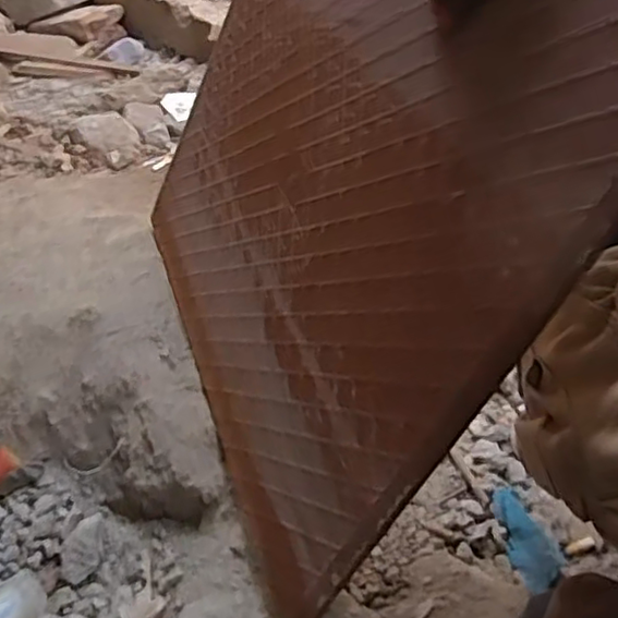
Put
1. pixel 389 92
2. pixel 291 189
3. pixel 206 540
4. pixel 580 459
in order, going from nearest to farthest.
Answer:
1. pixel 580 459
2. pixel 389 92
3. pixel 291 189
4. pixel 206 540

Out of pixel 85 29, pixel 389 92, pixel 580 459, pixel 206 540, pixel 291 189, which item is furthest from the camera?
pixel 85 29

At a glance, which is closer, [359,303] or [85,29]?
[359,303]

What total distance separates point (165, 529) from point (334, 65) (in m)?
0.42

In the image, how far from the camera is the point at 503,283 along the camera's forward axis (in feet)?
1.20

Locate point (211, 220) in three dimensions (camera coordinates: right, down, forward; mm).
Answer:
(-94, -87, 677)

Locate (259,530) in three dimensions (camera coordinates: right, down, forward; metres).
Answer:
(-0.038, 0.167, 0.563)

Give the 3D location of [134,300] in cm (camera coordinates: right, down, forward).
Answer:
(-17.8, -1.0, 72.3)

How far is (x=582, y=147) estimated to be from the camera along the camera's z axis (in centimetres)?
32.5

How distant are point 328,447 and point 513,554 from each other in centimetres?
23.5

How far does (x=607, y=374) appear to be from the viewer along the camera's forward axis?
333 millimetres

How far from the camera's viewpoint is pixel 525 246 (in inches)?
13.89

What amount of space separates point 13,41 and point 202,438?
94.7 centimetres

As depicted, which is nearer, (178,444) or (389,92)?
(389,92)

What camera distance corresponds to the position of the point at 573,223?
32.9 cm

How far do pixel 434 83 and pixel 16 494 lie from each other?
490 mm

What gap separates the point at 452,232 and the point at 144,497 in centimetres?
39.9

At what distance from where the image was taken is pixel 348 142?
491mm

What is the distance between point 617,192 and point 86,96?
101.5 centimetres

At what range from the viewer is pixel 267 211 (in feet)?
1.91

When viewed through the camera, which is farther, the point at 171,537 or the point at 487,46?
the point at 171,537

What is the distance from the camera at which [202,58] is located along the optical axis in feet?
4.06

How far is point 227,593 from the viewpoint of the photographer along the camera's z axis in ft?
1.90
